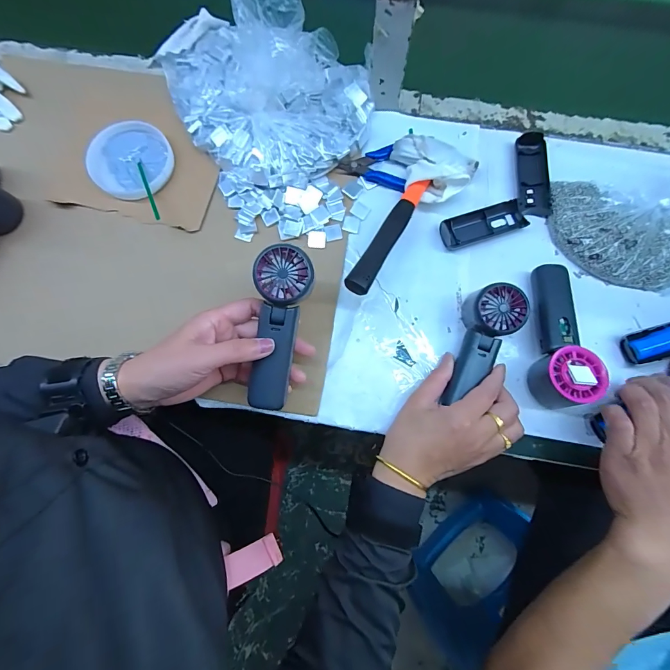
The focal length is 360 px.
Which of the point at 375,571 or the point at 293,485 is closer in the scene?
the point at 375,571

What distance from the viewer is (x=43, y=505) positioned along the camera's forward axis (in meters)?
0.211

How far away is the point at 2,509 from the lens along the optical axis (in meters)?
0.196

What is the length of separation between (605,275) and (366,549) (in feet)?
1.322

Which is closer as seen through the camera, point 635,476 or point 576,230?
point 635,476

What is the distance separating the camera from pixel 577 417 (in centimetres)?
39.8

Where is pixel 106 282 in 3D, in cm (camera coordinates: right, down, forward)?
(-29.2, -6.8, 45.9)

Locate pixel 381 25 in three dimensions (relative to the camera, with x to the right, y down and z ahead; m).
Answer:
(0.048, -0.322, 0.374)

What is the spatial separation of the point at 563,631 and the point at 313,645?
0.746ft

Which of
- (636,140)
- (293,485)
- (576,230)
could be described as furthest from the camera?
(293,485)

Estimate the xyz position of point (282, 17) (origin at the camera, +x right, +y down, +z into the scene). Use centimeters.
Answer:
(-5.2, -31.5, 35.6)

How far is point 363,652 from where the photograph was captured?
30.4 cm

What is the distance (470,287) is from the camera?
0.427 m

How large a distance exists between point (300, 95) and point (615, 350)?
49.0cm

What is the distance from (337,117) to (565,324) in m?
0.357

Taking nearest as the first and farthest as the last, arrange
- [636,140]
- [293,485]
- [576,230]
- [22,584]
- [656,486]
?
1. [22,584]
2. [656,486]
3. [576,230]
4. [636,140]
5. [293,485]

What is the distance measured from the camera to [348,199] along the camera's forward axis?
44.6cm

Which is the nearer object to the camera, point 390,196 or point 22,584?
point 22,584

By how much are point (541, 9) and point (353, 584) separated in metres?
0.808

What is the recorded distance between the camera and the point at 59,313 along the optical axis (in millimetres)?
456

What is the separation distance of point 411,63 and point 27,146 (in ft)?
1.912

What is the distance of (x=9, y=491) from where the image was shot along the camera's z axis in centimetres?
20.7

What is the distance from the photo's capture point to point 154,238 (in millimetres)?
446
